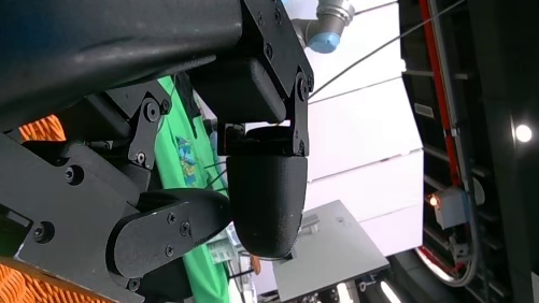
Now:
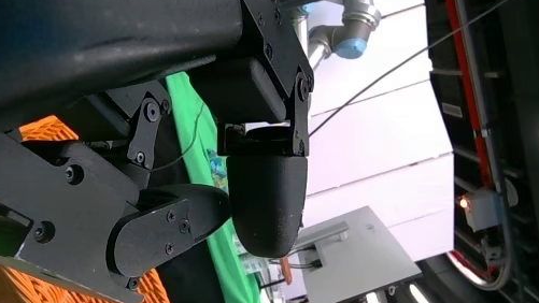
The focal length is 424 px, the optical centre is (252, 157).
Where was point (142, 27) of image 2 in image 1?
on the gripper
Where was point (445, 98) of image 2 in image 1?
[418, 98]
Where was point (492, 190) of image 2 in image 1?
[460, 189]
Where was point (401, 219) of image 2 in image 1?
[372, 215]
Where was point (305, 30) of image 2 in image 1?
hidden
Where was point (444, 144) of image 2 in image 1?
[415, 141]
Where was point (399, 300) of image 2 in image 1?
[370, 297]
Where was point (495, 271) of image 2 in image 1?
[462, 267]
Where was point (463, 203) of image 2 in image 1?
[432, 201]
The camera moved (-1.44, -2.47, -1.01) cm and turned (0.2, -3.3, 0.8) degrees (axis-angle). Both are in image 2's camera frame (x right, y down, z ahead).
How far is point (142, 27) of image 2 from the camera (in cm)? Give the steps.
Match in image 1: it moves with the camera, so can't triangulate
Estimated depth ≈ 6.8 cm
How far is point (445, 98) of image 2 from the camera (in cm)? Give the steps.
Match in image 1: (418, 98)
Lens distortion: small
Corrected for the turn = (418, 98) rotated by (-0.2, 3.3, -0.8) degrees = (446, 96)
Shift in y = 96 − 98 = -2 px, too small to triangulate
Estimated depth ≈ 452.9 cm
